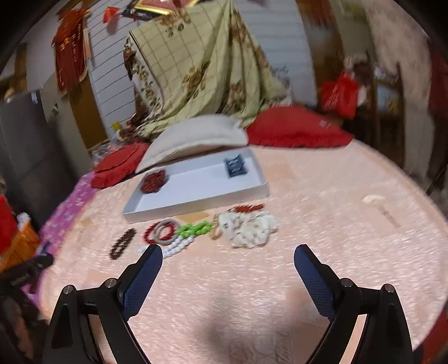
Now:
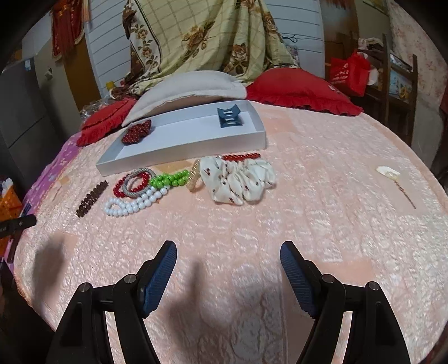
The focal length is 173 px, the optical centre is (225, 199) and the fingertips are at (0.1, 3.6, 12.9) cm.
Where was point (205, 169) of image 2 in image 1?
[223, 223]
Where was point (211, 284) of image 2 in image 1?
[235, 306]
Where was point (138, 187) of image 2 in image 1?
[167, 236]
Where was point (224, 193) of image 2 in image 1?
[239, 240]
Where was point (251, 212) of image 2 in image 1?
[260, 252]
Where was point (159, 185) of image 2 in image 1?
[186, 235]
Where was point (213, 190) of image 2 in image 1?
[231, 239]
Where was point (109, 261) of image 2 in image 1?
[150, 296]
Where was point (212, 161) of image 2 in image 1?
[228, 217]
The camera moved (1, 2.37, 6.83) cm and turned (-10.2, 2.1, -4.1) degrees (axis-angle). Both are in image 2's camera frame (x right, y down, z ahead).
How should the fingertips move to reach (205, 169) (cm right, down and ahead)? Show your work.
Same point in image 1: (223, 223)
Lens distortion: small
Without the rotation = (223, 223) rotated by (10.2, -2.1, 4.1) degrees = (216, 192)
Parallax in y = 192 - 169 = 23 px
Pixels from centre = 192 - 199 = -7 px
Depth = (focal length · move down - pixels from centre · move ahead) / parallax = (173 · 2.37 - (-7) · 6.83) / 23 = (410.01 - (-47.81)) / 23 = 457.82 / 23 = 19.9 cm
Right of the camera = (x - centre x) · depth / focal length = (205 - 225) · 19.9 / 173 = -2.3 cm
Down from the camera = (y - centre y) · depth / focal length = (169 - 199) · 19.9 / 173 = -3.5 cm
From the fingertips = (right, down, depth) - fingertips = (-2.3, -3.5, 19.9) - (0.1, 3.6, 12.9) = (-2.4, -7.1, 7.0) cm
If I closed now, would that point be between the fingertips? no
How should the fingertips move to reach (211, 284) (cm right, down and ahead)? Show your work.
Same point in image 1: (235, 306)
Lens distortion: too large to triangulate
Depth by eye ≈ 13.9 cm
Right of the camera ≈ -1.2 cm
Down from the camera ≈ 7.6 cm
From the fingertips = (right, down, depth) - fingertips = (-1.2, 7.6, 13.9) - (0.1, 3.6, 12.9) = (-1.3, 4.0, 1.0) cm
If I closed now, would that point be between the fingertips? no
